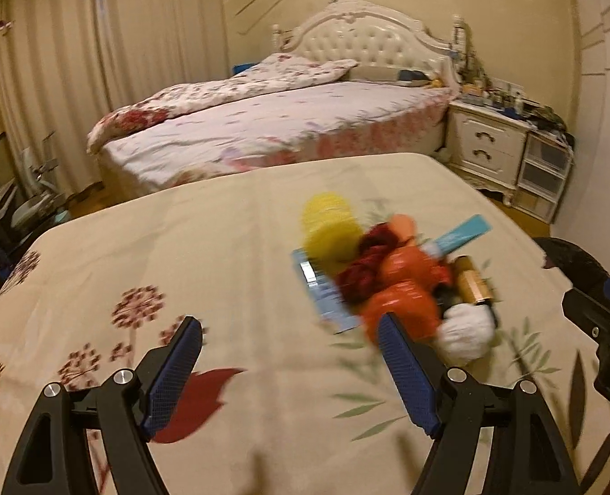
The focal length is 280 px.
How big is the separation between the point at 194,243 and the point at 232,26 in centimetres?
327.5

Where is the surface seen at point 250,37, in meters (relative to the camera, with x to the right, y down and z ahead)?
(-0.581, -2.414, 2.445)

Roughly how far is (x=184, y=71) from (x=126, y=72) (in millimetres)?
631

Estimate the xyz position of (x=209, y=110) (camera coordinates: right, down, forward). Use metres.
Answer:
(-0.397, -0.582, 1.016)

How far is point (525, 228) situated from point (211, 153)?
1.646 m

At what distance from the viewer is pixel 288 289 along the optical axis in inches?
8.93

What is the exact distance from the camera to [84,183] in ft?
6.335

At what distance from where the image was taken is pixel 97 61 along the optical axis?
58.47 inches

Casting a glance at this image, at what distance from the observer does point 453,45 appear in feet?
4.280

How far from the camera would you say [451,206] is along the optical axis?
30.8 cm

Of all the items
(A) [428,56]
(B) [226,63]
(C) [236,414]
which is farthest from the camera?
(B) [226,63]

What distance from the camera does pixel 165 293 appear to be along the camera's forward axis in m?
0.228

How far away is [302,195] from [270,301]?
0.565 ft

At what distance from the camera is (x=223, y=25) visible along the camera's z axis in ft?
7.309

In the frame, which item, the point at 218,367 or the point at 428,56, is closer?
the point at 218,367

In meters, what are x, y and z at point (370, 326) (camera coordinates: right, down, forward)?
(0.043, 0.051, 0.170)

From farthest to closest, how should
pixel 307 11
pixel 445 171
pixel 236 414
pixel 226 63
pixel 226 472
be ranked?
pixel 226 63 > pixel 307 11 > pixel 445 171 > pixel 236 414 > pixel 226 472

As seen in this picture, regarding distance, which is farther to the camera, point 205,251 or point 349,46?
point 349,46

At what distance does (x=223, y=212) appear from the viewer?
32.9cm

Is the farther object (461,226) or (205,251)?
(205,251)

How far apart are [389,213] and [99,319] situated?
1.070 ft

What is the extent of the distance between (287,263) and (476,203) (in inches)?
10.27

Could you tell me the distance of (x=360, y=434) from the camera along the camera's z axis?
0.432 ft
